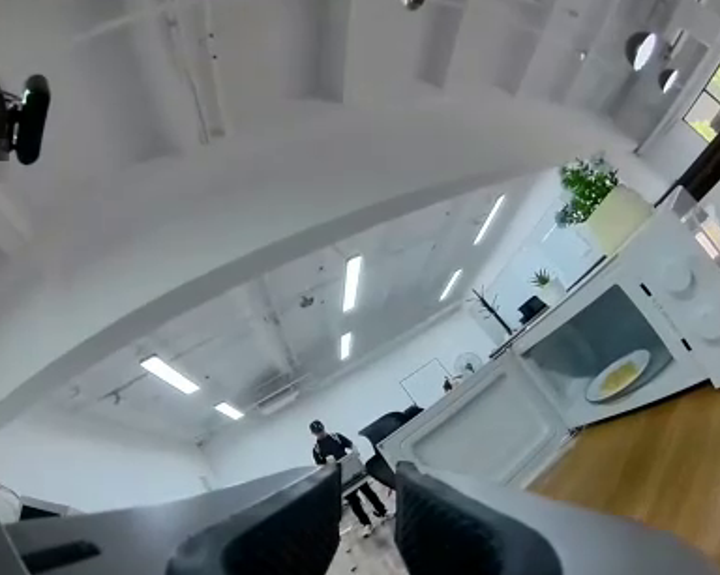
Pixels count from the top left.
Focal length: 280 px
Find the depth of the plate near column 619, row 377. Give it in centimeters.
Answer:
40.6 cm
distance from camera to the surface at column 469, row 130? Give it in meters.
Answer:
2.675 m
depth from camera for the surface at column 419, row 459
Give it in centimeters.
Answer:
45.6 cm
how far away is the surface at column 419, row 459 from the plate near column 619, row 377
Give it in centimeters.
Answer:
42.9 cm
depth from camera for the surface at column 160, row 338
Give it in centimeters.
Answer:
297.1 cm
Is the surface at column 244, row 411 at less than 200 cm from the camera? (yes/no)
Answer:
no
